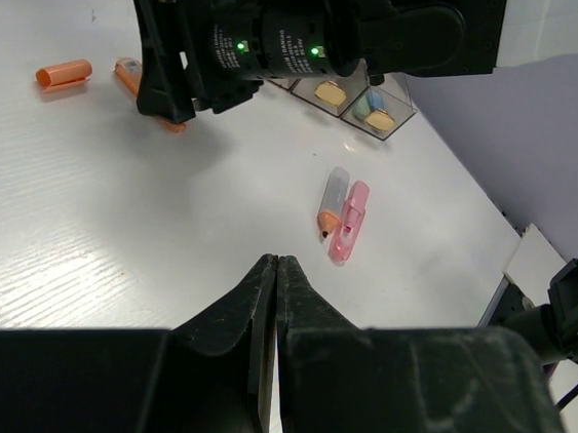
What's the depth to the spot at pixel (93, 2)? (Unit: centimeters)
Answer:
40.6 centimeters
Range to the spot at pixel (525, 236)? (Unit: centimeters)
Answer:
65.0 centimeters
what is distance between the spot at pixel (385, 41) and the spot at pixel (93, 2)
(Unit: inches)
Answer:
13.2 inches
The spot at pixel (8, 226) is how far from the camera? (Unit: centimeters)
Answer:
26.4 centimeters
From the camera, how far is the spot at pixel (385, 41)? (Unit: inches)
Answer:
8.6 inches
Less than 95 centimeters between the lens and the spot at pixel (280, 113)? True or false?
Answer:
true
